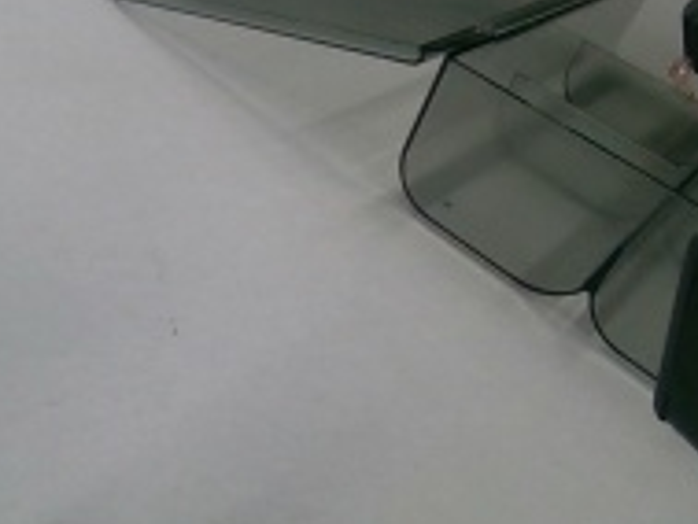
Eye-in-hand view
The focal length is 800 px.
1. So how far away from us is the box at x=500, y=178 in this picture? I need it in centimeters. Just the number.
22
2. So how far away from us is pixel x=662, y=308 in this picture? I need it in centimeters. Just the number.
21
3. So how far away from us is pixel x=581, y=46 in this picture? I need it in centimeters. Just the number.
33
4. So how far away from us is pixel x=349, y=271 in this picture? I need it in centimeters. Just the number.
21
5. So how far away from us is pixel x=655, y=94 in this picture? I need it in centimeters. Just the number.
36
6. So how far away from us is pixel x=308, y=282 in this picture? I need it in centimeters. Just the number.
20
7. Pixel x=382, y=452 — depth? I need it in centimeters. Just the number.
17
8. From this vantage point, how far off is pixel x=452, y=418? I need it in centimeters. Just the number.
18
